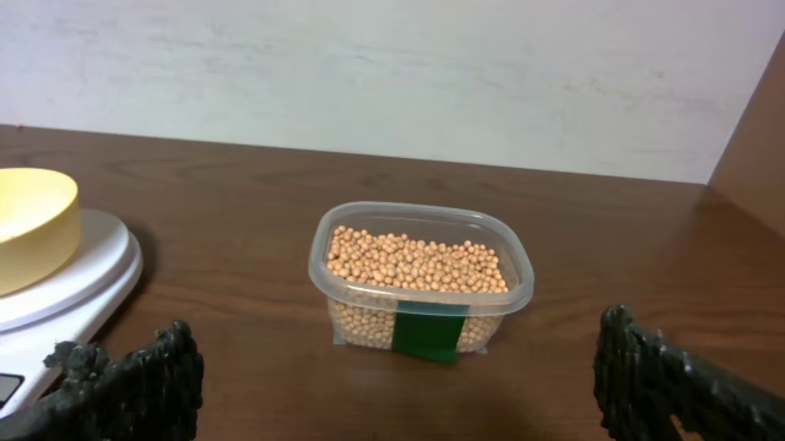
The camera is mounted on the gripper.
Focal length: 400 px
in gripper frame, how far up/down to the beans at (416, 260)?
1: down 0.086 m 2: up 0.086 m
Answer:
1
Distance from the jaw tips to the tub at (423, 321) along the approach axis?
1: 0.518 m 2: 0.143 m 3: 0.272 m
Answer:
2
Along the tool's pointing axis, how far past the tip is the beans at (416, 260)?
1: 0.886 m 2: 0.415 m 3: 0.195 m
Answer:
3
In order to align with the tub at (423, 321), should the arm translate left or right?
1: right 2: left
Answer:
1
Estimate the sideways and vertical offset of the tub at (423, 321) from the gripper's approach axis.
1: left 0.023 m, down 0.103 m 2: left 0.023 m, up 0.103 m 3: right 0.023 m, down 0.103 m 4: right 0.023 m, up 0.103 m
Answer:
3
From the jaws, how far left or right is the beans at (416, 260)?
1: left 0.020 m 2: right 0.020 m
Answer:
2
